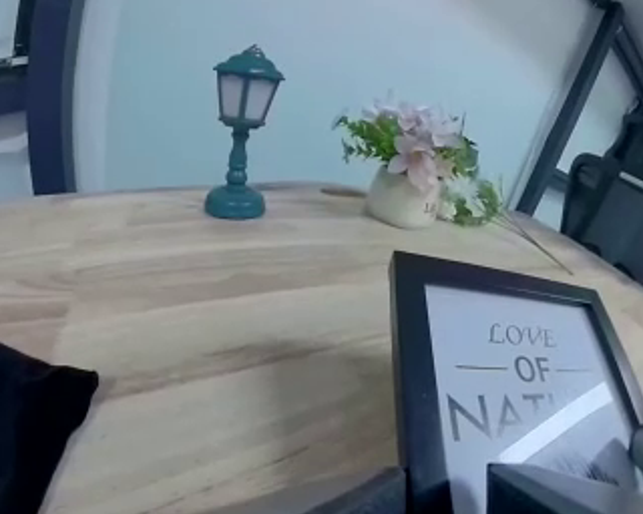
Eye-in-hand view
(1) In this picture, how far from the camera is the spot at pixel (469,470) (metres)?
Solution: 0.092 metres.
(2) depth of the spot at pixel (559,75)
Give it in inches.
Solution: 38.5 inches.
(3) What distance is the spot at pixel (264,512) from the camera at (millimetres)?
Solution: 69 millimetres.
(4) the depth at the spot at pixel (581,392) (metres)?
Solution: 0.102 metres.
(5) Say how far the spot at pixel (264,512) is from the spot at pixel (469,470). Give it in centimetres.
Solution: 8.1 centimetres.
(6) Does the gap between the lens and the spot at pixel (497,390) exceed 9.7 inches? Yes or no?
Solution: No.
